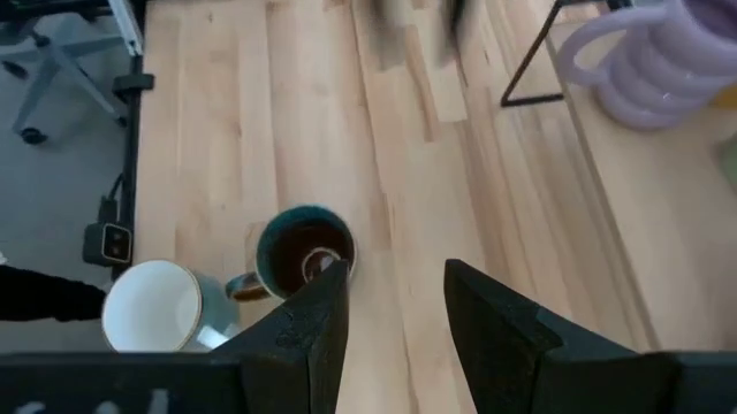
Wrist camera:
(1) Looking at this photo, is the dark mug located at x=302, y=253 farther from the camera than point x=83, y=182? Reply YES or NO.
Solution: NO.
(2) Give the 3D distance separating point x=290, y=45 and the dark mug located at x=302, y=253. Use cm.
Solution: 33.4 cm.
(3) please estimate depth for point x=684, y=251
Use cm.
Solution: 31.0 cm.
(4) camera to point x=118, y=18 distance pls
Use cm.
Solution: 56.3 cm.
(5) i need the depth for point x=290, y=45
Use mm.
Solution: 573 mm.
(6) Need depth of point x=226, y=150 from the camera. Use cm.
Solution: 52.3 cm.
